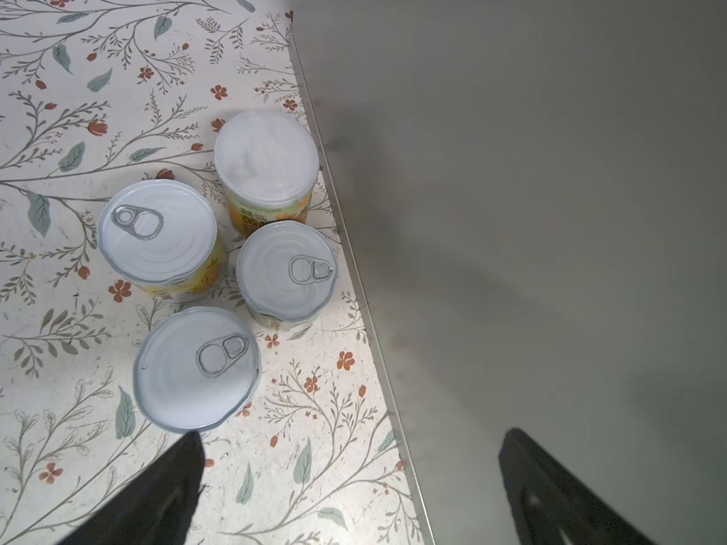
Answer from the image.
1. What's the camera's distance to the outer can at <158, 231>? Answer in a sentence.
Measured from the camera, the outer can at <158, 231> is 21.0cm away.
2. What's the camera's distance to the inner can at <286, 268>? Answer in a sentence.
Measured from the camera, the inner can at <286, 268> is 22.9cm away.
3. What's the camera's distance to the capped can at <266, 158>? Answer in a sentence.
Measured from the camera, the capped can at <266, 158> is 22.0cm away.
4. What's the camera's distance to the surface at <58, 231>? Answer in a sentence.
Measured from the camera, the surface at <58, 231> is 24.4cm away.
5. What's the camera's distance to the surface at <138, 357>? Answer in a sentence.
Measured from the camera, the surface at <138, 357> is 18.8cm away.
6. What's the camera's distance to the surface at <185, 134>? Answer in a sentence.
Measured from the camera, the surface at <185, 134> is 29.8cm away.
